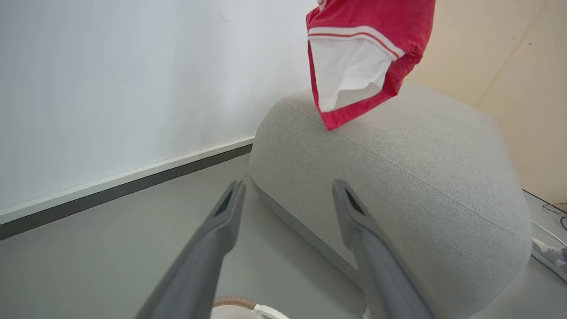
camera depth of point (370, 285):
0.067 m.
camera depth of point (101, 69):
0.389 m.
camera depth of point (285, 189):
0.496 m.
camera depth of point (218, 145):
0.725 m.
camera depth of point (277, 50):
0.682 m.
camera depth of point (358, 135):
0.404 m.
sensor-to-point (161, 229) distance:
0.512 m.
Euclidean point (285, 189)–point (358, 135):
0.196 m.
